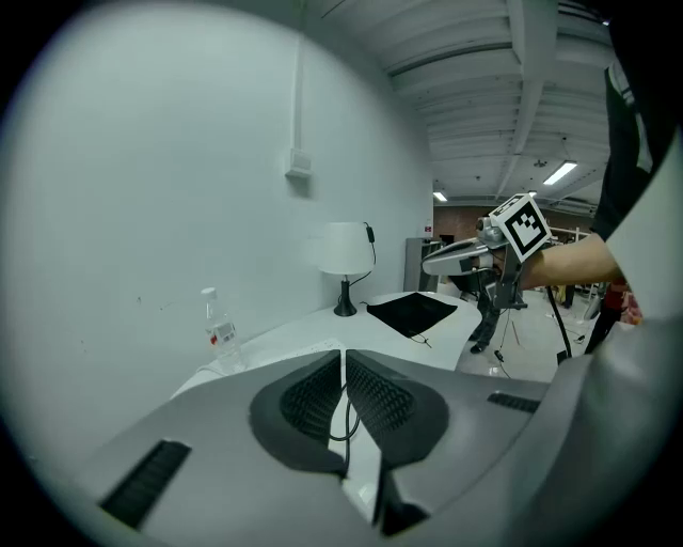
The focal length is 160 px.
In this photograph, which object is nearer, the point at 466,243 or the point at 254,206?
the point at 466,243

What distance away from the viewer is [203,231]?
0.340m

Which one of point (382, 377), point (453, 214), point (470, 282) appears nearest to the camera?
point (382, 377)

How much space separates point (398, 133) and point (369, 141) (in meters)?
0.520

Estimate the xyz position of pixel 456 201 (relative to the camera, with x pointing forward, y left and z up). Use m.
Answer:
(3.930, -3.372, 2.185)

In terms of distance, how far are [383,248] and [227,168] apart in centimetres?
90.2

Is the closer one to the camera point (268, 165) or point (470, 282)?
point (470, 282)

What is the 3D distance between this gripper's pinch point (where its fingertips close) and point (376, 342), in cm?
40.4

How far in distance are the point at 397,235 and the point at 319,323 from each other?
0.885 meters

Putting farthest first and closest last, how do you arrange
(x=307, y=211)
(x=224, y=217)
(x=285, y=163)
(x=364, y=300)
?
1. (x=364, y=300)
2. (x=307, y=211)
3. (x=285, y=163)
4. (x=224, y=217)

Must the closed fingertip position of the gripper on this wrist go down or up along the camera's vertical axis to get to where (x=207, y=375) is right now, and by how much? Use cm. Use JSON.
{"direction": "down", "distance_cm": 21.4}

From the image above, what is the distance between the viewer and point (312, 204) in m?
0.580

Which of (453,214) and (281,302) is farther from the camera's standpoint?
(453,214)

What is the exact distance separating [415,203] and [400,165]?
16.71 inches

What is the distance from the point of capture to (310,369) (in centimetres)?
8.2

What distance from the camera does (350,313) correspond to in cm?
64.2

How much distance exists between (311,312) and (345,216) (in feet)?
1.504

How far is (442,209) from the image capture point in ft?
14.136

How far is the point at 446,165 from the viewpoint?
8.698 ft

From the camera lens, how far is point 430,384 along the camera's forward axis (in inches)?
2.46

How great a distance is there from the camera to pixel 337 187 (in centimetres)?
65.5

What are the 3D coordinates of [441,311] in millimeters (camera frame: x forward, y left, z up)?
(621, -427, -157)

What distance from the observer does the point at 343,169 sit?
2.162ft

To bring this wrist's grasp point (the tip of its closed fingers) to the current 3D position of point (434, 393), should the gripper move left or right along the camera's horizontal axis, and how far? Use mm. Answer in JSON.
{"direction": "right", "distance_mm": 33}

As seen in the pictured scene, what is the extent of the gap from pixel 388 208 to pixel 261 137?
834 millimetres

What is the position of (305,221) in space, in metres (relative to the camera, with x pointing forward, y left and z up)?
(0.574, 0.136, 0.199)

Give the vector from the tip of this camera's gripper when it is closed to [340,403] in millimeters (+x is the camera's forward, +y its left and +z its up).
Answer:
(167, 11, -209)
